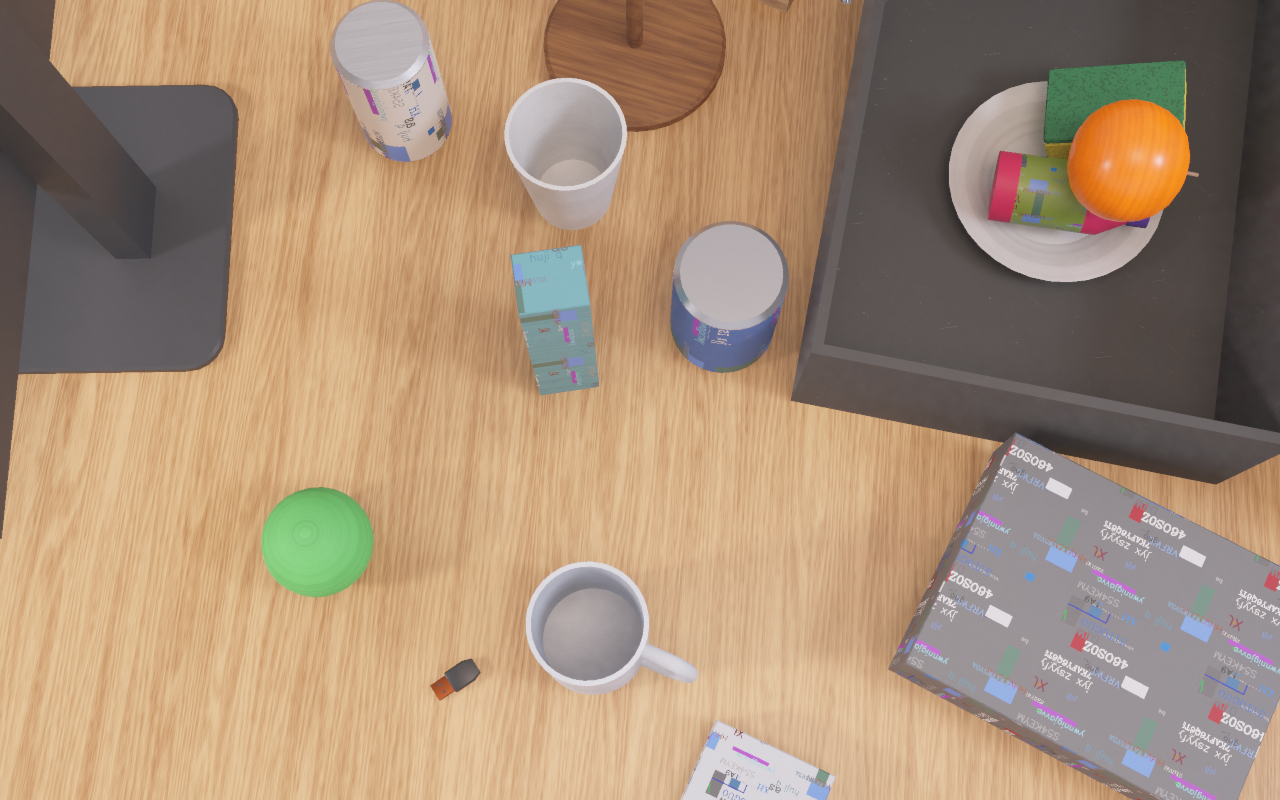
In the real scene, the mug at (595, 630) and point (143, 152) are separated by 48.1 cm, point to point.
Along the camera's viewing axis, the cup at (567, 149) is 101.2 cm out.
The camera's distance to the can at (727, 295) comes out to 88.7 cm.
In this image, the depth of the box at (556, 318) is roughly 82.3 cm.
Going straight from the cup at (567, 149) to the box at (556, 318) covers 23.2 cm.
